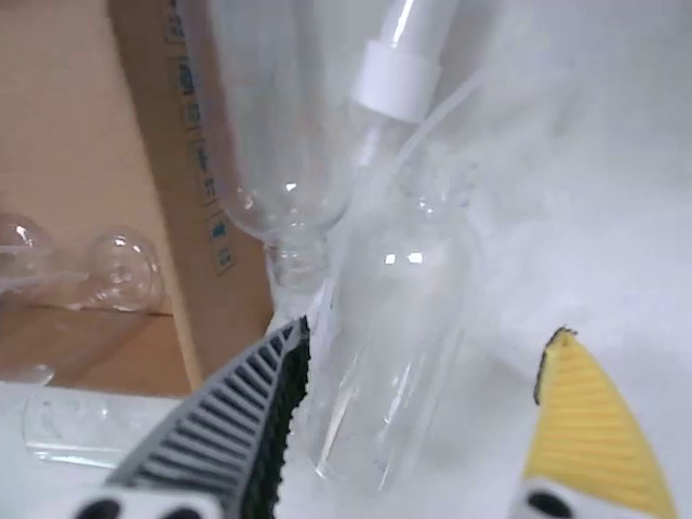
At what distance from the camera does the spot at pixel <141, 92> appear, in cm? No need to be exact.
12 centimetres
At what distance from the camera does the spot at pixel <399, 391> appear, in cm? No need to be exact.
19 centimetres
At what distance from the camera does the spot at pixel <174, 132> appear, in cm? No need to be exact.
13 centimetres
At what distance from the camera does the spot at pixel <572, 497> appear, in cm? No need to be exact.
7 centimetres
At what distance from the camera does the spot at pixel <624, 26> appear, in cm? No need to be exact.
14 centimetres
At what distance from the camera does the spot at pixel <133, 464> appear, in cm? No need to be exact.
8 centimetres
